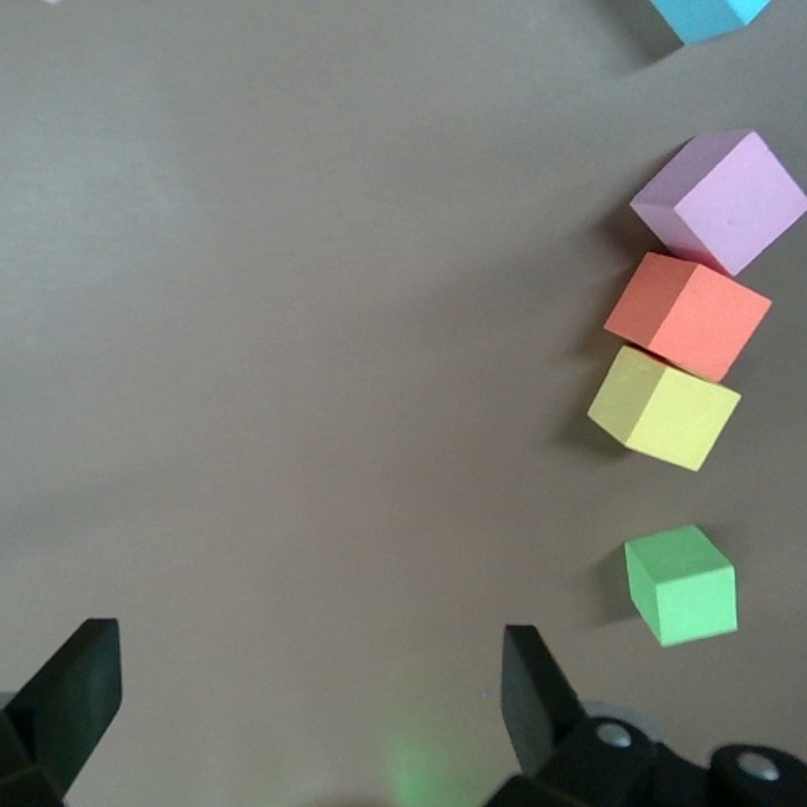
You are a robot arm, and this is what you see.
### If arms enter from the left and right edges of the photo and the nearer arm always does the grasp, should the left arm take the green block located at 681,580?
no

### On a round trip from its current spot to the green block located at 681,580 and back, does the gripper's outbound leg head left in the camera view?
no

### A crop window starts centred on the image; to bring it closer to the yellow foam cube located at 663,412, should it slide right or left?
right

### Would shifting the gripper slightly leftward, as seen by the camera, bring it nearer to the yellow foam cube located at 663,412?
no

